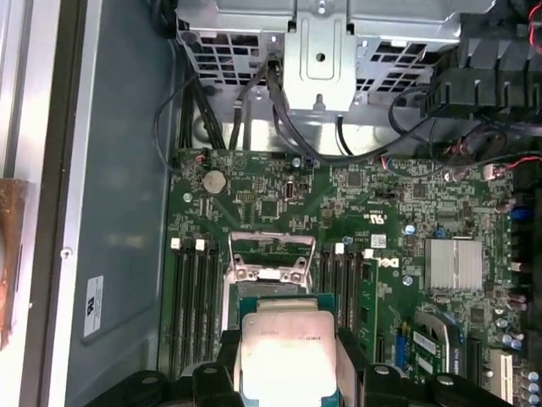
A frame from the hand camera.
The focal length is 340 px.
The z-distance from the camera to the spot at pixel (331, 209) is 29.5cm.
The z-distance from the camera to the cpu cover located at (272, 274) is 28.4cm.
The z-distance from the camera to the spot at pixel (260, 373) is 14.7cm.
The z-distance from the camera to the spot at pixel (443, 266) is 27.9cm.
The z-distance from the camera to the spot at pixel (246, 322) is 15.0cm.
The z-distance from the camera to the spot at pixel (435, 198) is 29.6cm.
